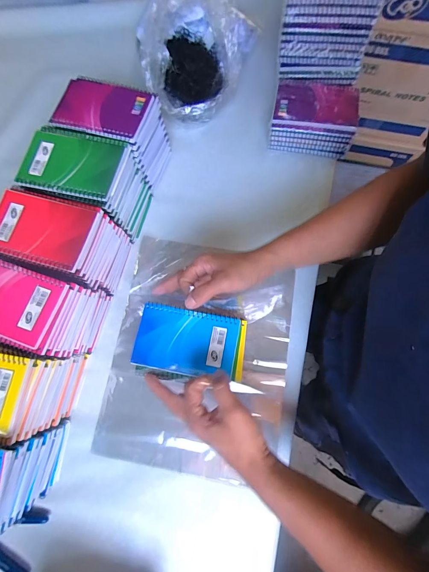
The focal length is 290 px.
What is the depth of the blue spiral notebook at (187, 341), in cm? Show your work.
Opposite edges: (136, 334), (244, 354)
Actual span ~ 14.3 cm
Span in the image = sqrt((244 - 136)**2 + (354 - 334)**2) = 110 px
Depth = focal length * actual span / span in the image = 290 * 14.3 / 110 = 37.7 cm
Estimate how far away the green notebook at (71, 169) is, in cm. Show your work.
Opposite edges: (19, 168), (118, 190)
Actual span ~ 13.5 cm
Span in the image = sqrt((118 - 19)**2 + (190 - 168)**2) = 101 px
Depth = focal length * actual span / span in the image = 290 * 13.5 / 101 = 38.8 cm
